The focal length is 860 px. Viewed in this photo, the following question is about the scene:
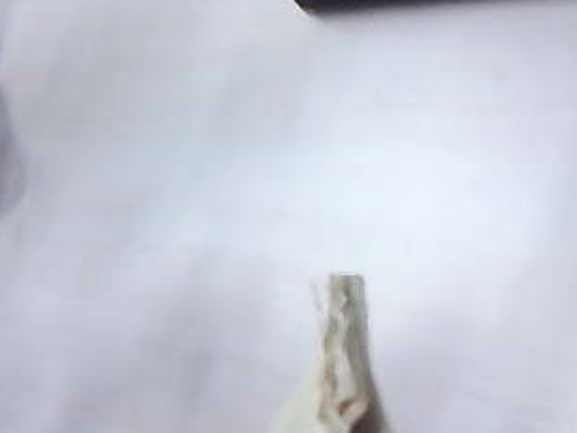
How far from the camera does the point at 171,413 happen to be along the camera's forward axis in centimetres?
31.8

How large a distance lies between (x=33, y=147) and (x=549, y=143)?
0.314 m

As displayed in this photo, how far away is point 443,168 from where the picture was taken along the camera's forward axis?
0.270m

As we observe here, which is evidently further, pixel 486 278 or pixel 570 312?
pixel 486 278

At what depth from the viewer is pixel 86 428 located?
34.9 cm

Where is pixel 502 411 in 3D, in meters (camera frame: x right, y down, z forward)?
(0.056, 0.051, 0.223)

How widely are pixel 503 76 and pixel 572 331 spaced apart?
8.9 centimetres

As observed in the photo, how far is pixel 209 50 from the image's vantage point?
39.4cm

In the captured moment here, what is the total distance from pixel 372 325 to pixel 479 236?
1.73 inches

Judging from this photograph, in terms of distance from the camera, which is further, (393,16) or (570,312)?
(393,16)

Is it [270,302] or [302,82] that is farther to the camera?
[302,82]

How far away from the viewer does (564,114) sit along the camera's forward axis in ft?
0.799

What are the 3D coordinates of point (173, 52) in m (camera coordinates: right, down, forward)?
(-0.053, -0.077, 0.416)

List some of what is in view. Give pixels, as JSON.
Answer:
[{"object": "crumpled tissue", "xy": [335, 426]}]

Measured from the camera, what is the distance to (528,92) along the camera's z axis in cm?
25.7

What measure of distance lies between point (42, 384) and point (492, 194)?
0.220 meters

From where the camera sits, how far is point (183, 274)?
34.5 centimetres

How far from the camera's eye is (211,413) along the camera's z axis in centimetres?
30.3
